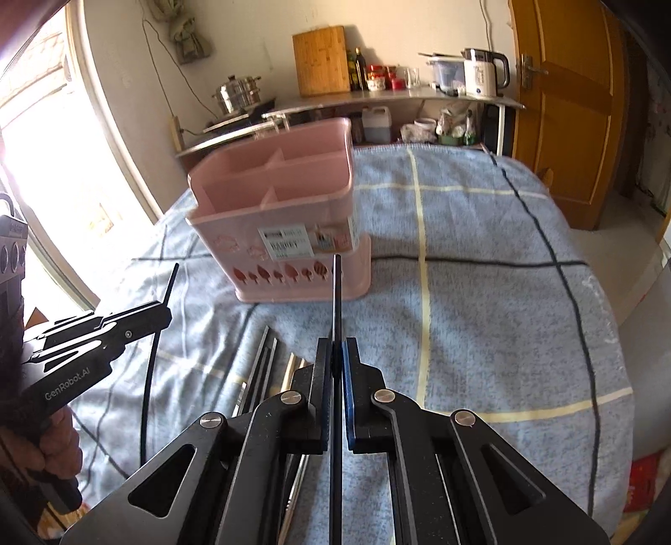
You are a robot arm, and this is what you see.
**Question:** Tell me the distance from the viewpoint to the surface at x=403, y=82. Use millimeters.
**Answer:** About 1038 mm.

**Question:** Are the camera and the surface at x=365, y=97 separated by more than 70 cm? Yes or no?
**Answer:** Yes.

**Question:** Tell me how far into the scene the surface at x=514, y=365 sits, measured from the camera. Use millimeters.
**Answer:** About 160 mm.

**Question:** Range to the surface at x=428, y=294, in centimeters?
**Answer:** About 22.5 cm.

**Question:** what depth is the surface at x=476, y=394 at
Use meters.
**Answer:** About 0.157 m.

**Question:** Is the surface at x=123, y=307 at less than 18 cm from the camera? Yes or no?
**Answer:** No.

